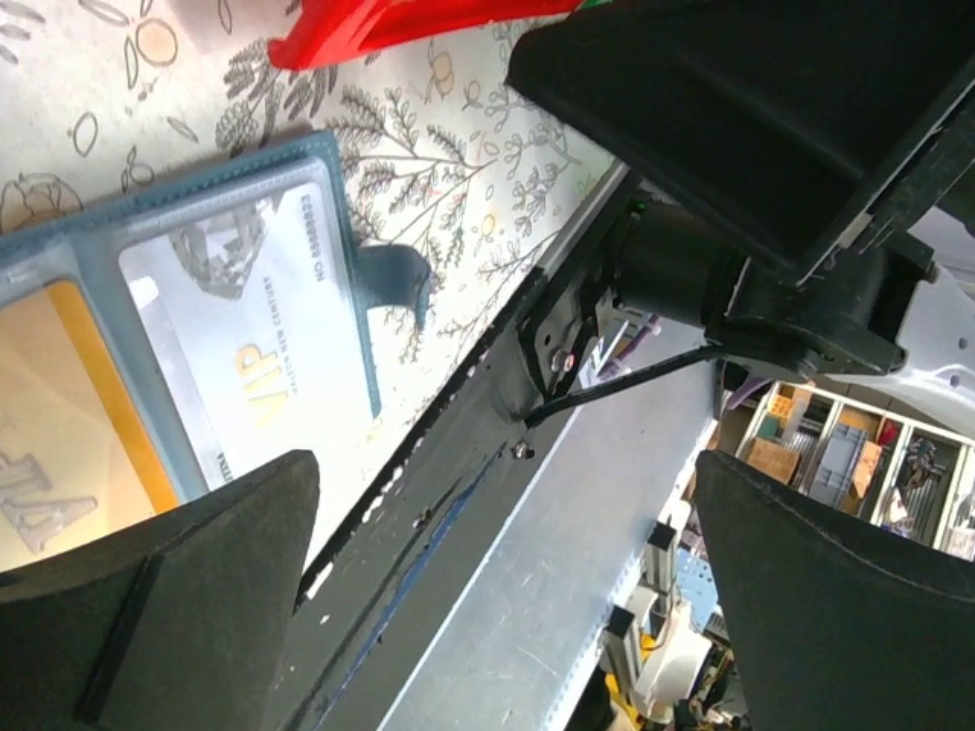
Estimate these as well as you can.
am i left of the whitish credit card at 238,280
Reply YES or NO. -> NO
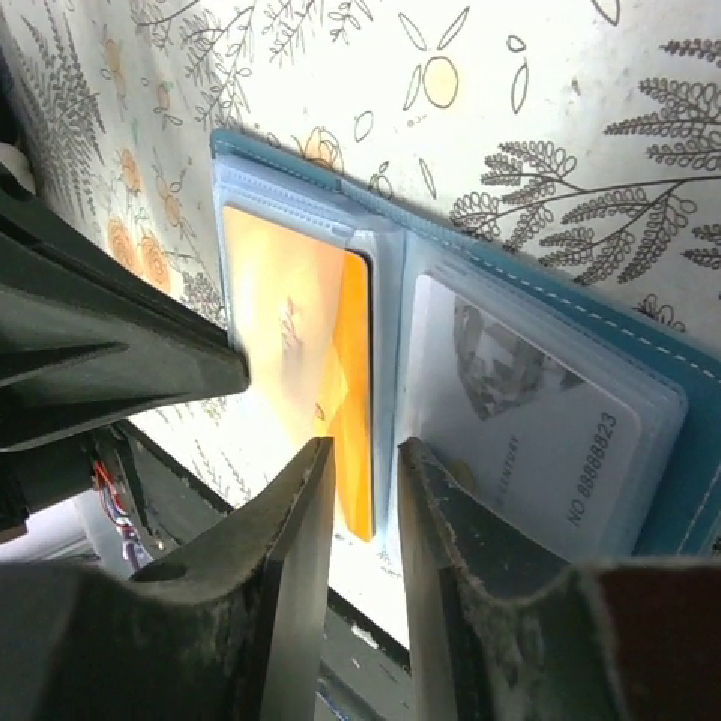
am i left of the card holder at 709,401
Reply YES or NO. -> YES
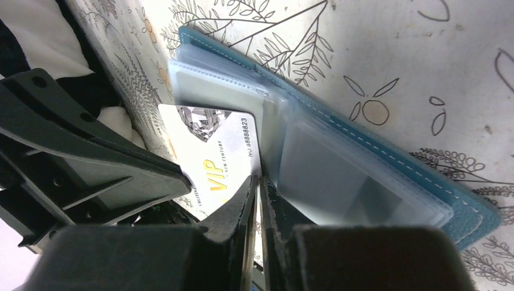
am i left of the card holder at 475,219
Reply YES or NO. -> YES
